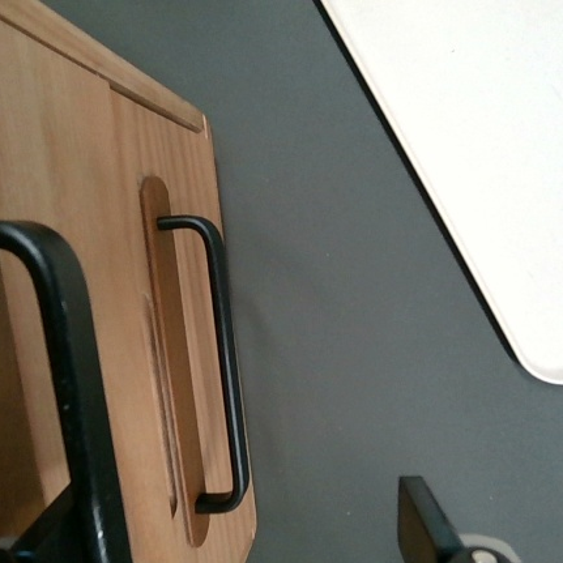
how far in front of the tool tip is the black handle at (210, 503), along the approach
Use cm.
12.3 centimetres
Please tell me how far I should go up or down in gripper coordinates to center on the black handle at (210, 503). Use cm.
down 7.1 centimetres
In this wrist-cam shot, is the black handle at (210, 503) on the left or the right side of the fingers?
left
